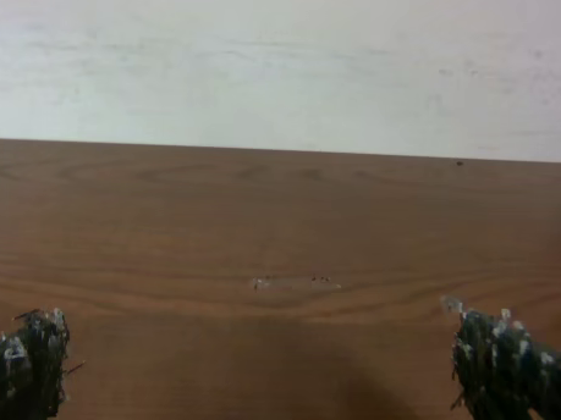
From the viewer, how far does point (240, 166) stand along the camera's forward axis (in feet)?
1.830

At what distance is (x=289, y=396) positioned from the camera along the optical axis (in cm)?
26.6

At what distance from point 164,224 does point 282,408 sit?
236 mm

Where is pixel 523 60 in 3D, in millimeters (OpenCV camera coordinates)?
(333, -206, 567)

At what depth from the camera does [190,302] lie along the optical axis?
0.329 m

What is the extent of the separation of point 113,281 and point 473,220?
40.4 centimetres

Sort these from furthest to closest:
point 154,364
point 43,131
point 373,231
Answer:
point 43,131 → point 373,231 → point 154,364

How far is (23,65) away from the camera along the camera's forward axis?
0.528 metres

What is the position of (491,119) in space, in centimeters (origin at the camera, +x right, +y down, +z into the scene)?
(31.0, -13.4, 60.7)

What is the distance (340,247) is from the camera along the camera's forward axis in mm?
415

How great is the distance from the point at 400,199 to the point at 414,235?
77 mm

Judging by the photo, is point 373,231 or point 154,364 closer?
point 154,364

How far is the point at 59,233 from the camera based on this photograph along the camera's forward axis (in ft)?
1.279

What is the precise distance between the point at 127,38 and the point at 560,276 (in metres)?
0.576

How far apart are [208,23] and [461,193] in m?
0.403

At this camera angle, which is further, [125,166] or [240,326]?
[125,166]

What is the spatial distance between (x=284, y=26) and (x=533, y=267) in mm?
406

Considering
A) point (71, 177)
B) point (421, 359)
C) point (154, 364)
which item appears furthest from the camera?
point (71, 177)

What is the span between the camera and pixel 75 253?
36.6cm

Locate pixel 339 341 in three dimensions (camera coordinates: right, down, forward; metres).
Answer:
(0.045, 0.101, 0.310)

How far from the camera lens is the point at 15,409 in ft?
0.257

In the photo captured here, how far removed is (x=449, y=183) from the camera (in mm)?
564
